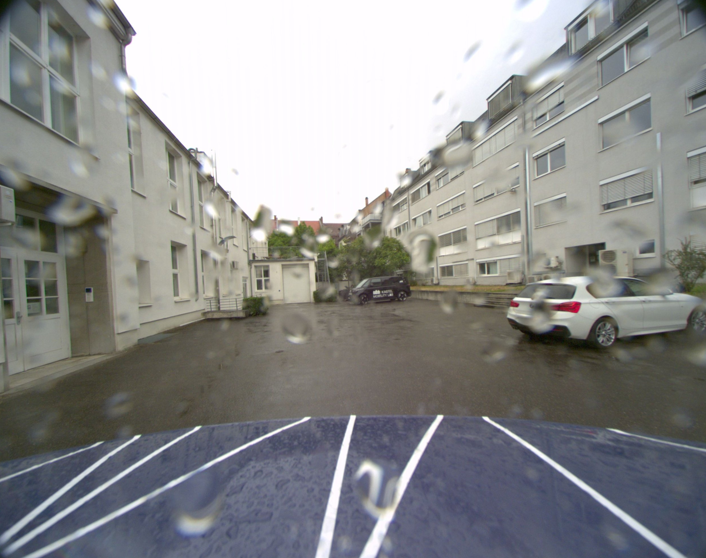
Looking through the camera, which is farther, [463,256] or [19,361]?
[463,256]

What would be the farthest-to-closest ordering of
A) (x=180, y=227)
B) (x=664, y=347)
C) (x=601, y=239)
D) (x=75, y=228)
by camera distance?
(x=601, y=239), (x=180, y=227), (x=75, y=228), (x=664, y=347)

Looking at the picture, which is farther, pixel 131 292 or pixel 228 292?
pixel 228 292

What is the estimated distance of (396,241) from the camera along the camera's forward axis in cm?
3066

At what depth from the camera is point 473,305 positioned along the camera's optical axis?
1410 cm

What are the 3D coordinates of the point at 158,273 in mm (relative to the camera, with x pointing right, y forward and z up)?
(-6948, 9264, 193)

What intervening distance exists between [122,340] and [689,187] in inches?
792

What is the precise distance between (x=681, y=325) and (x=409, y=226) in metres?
27.9

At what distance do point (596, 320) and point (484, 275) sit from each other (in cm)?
1697

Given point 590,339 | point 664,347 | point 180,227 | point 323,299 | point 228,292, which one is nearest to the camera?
point 590,339

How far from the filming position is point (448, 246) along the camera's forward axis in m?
26.9

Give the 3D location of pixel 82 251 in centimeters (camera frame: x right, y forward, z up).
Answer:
(-629, 605, 64)

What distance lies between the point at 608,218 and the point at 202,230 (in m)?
20.2

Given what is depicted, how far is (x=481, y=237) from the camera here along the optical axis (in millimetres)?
20911

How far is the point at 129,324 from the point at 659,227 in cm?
1969

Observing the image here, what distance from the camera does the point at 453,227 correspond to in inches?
949

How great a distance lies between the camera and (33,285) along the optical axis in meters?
5.41

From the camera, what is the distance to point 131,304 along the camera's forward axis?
22.8 ft

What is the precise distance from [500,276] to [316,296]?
566 inches

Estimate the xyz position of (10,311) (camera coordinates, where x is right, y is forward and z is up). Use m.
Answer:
(-6.34, 4.78, -0.60)

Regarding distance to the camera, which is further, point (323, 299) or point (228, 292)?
point (323, 299)

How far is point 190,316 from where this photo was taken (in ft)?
37.4

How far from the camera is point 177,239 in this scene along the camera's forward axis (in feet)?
35.3
